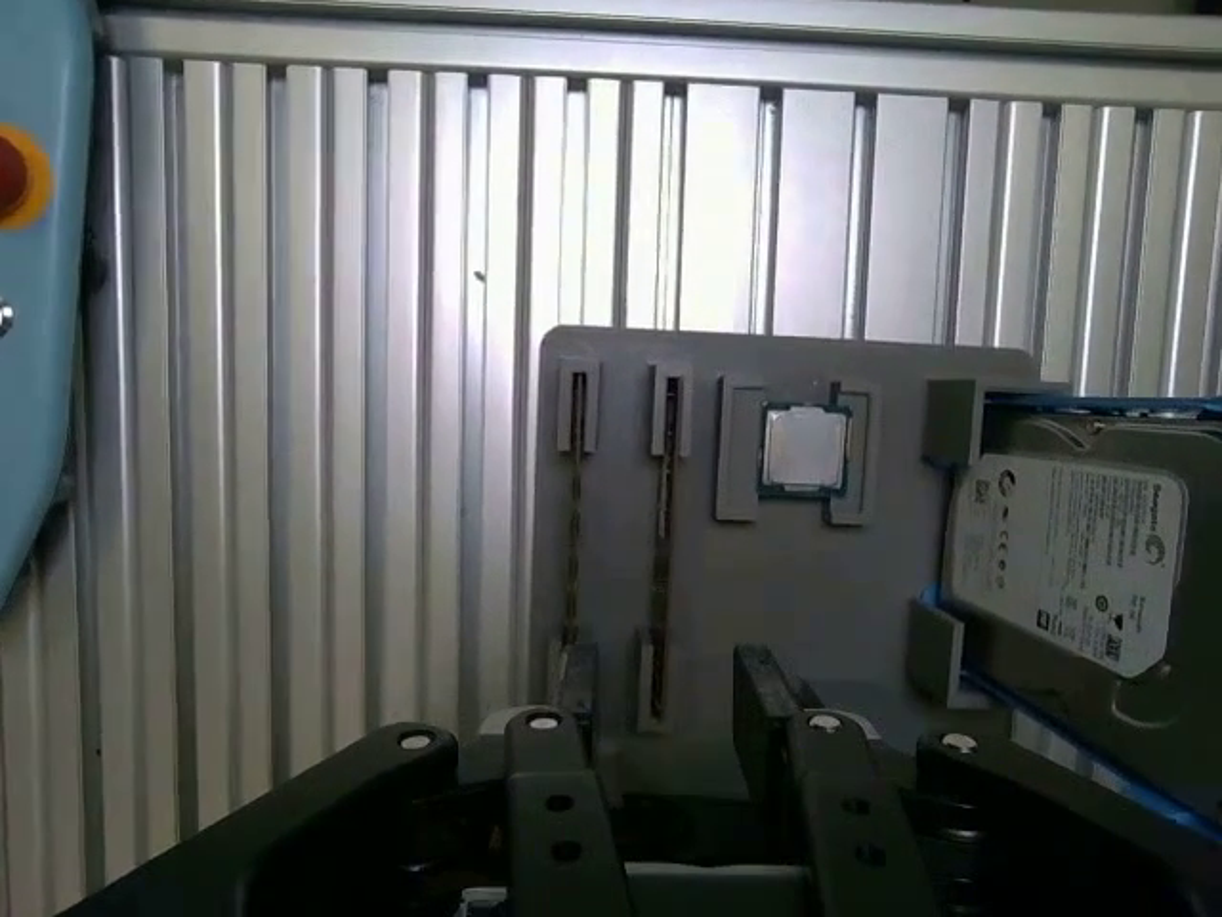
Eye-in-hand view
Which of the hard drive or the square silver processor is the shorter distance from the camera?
The hard drive, it seems.
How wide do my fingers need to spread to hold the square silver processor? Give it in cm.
Something like 3.3cm.
